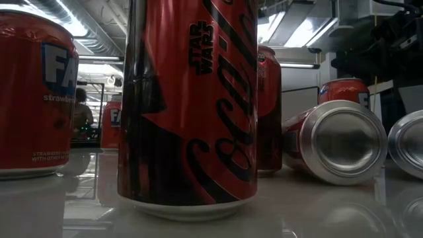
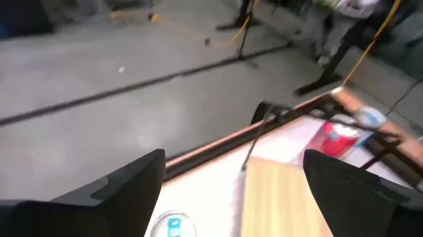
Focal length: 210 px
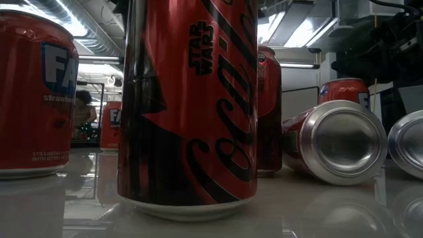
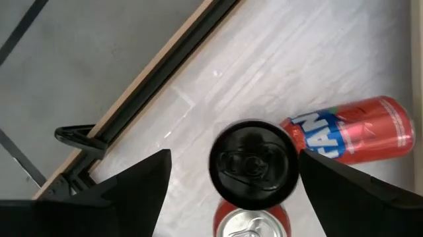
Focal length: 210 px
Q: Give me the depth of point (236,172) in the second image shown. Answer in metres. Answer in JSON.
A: {"value_m": 0.44}
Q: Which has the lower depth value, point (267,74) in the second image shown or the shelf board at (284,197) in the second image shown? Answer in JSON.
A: {"value": "shelf board at (284,197) in the second image shown"}
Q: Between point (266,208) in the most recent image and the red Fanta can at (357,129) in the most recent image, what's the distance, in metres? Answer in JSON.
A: {"value_m": 0.14}
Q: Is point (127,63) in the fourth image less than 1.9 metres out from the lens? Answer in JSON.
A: {"value": true}
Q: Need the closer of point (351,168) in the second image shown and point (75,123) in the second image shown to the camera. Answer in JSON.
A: {"value": "point (351,168) in the second image shown"}
